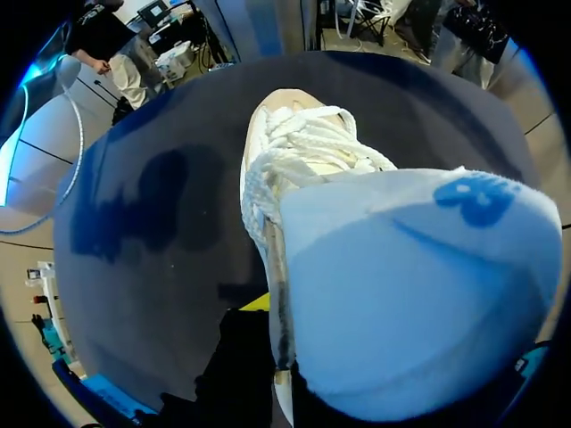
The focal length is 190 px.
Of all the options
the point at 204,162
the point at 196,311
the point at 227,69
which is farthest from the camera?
the point at 227,69

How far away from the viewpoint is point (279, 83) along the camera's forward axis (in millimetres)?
209

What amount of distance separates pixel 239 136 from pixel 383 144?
0.165 m

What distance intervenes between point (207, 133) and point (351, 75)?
216mm

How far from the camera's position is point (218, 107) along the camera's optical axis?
21.4 centimetres

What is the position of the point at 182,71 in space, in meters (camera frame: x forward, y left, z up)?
(1.252, 1.014, 1.472)

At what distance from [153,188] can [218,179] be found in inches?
4.13

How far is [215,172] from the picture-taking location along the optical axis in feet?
0.649

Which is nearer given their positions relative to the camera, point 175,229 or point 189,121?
point 175,229

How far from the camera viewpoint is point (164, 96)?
241 mm

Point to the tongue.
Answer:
(401, 285)

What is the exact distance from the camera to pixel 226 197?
0.191 m

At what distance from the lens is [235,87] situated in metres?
0.217

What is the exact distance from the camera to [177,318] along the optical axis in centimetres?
17.9

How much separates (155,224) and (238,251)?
12.1 centimetres

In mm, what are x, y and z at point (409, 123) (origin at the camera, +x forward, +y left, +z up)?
(179, -162, 122)

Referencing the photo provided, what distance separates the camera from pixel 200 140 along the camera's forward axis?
0.684 feet

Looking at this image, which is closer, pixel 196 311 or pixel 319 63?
pixel 196 311
